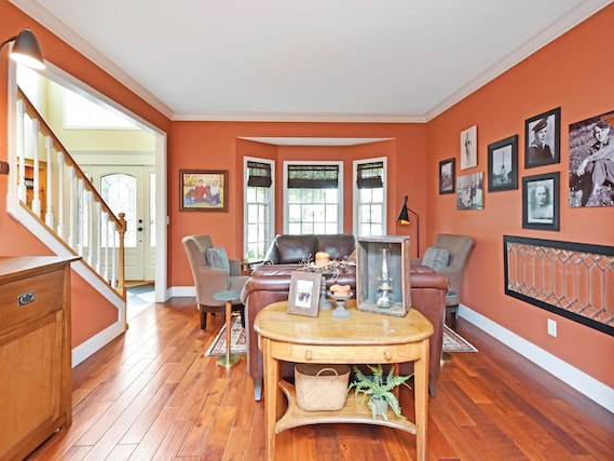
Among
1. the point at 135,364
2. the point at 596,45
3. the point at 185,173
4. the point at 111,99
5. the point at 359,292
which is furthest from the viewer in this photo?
the point at 185,173

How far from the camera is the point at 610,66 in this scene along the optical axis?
2.38 m

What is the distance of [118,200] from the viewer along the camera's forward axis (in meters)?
6.69

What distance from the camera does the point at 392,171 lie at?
18.8 ft

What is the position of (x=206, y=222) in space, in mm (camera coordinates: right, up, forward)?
(-1495, 112, 5508)

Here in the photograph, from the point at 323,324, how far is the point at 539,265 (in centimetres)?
223

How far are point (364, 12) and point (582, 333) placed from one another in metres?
2.75

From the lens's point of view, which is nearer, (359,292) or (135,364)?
(359,292)

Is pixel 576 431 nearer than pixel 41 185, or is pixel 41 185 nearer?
pixel 576 431

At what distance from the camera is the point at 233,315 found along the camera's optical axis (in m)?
4.58

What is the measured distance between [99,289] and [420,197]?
441cm

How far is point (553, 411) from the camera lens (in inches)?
91.4

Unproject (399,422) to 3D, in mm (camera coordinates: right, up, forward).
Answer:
(466, -966, 1871)

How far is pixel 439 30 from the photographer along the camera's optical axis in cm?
295

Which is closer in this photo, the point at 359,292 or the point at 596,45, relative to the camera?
the point at 359,292

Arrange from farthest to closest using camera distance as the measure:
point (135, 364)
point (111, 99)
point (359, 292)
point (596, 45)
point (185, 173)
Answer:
1. point (185, 173)
2. point (111, 99)
3. point (135, 364)
4. point (596, 45)
5. point (359, 292)

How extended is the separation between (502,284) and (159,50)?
389 cm

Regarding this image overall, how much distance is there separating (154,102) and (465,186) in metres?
3.97

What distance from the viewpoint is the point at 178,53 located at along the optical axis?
3.38 meters

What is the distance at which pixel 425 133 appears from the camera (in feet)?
18.4

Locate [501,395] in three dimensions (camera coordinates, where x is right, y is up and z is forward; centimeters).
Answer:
(131, -112, 252)

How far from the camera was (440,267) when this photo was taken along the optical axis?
406 cm

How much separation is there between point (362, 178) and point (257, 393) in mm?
4321
